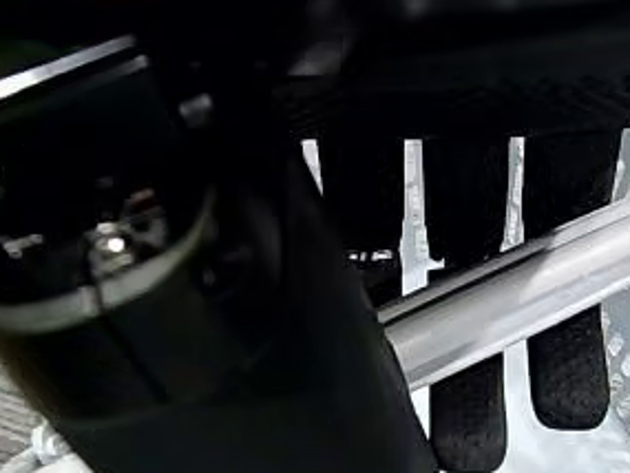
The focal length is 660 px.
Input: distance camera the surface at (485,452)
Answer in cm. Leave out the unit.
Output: 12.7
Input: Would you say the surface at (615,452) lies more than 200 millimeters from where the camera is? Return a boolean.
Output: True
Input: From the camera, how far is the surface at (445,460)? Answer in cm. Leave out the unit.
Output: 12.4
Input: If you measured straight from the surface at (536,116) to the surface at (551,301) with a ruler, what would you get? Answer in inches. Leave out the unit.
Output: 1.2
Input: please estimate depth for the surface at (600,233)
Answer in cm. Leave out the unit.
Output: 9.3
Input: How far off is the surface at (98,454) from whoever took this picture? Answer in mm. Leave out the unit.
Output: 61
